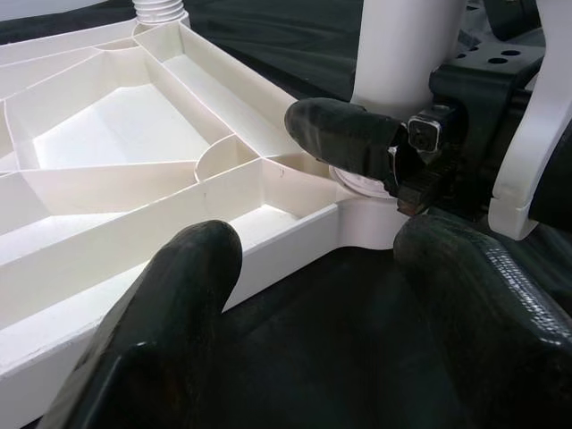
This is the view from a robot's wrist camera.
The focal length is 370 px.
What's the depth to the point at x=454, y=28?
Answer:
Roughly 5.0 inches.
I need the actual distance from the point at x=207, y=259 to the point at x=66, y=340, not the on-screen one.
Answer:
Roughly 2.7 inches.
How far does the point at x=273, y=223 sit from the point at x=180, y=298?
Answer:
Roughly 5.2 inches.
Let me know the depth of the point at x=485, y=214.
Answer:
Roughly 4.9 inches.
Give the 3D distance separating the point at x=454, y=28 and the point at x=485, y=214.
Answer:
Roughly 2.6 inches.
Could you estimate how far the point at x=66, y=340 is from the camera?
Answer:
Roughly 4.5 inches.
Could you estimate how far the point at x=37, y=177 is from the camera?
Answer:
Roughly 7.4 inches.
